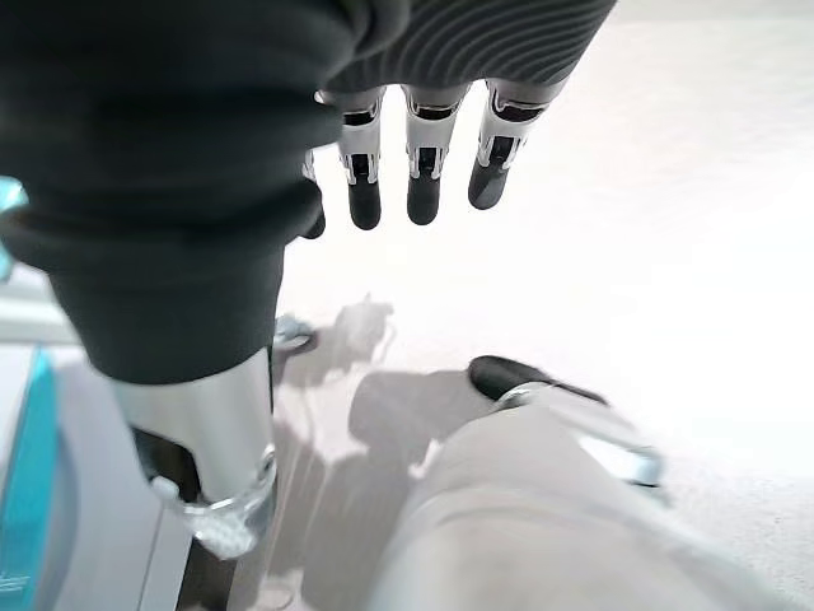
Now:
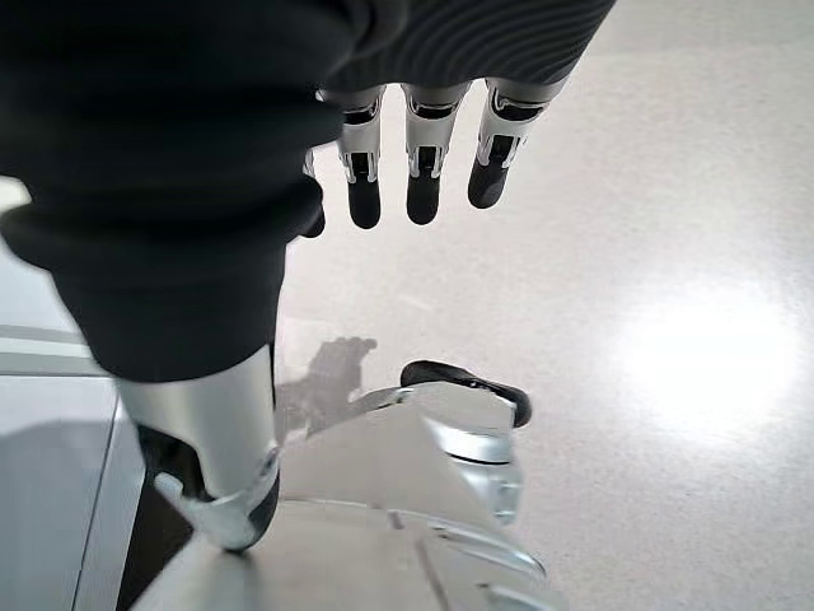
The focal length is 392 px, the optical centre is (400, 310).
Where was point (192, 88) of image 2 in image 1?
on the gripper
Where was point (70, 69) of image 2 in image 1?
on the gripper
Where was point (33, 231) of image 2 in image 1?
on the gripper
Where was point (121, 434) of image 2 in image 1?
hidden
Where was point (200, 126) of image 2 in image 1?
on the gripper
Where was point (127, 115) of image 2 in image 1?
on the gripper
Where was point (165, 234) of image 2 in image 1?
on the gripper
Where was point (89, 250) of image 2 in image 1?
on the gripper
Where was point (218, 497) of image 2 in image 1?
on the gripper
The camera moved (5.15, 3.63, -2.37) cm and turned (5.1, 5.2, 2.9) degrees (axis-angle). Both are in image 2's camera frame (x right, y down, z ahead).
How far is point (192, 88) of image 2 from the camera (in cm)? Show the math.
Same point in image 1: it moves with the camera, so can't triangulate
Depth ≈ 4.2 cm
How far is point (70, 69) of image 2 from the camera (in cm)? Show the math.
Same point in image 1: it moves with the camera, so can't triangulate
Depth ≈ 3.8 cm
